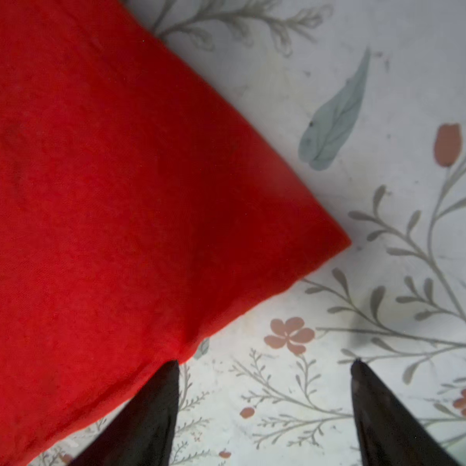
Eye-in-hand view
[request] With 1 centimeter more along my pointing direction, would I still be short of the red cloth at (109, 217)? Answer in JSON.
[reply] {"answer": true}
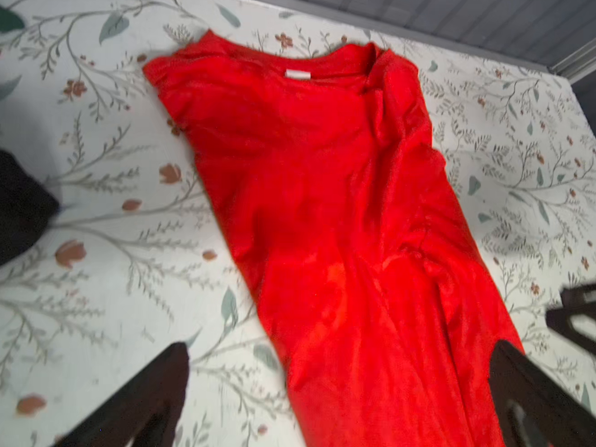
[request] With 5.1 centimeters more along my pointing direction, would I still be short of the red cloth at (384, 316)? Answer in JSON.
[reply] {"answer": true}
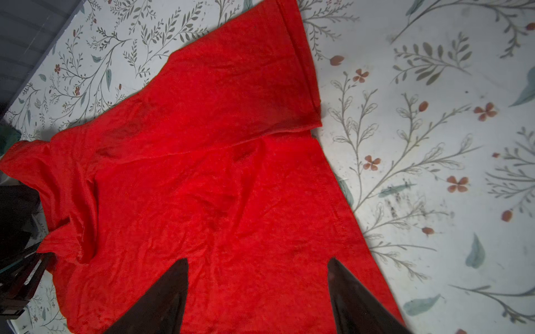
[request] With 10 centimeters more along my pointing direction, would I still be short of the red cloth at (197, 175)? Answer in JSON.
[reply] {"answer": true}
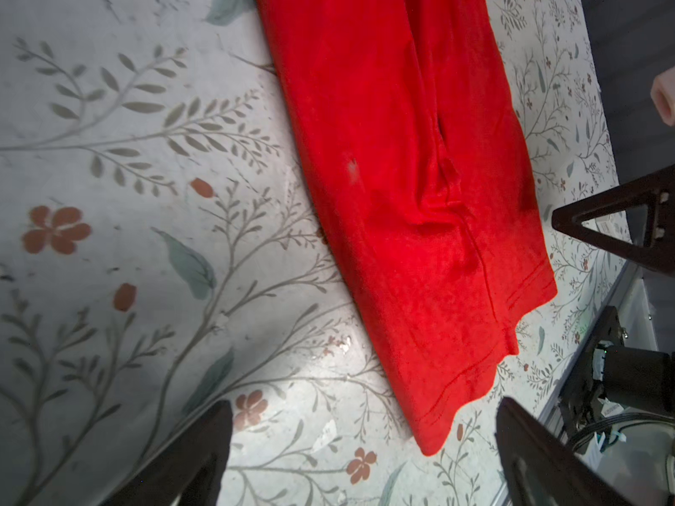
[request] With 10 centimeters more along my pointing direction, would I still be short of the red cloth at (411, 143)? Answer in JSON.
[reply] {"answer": true}
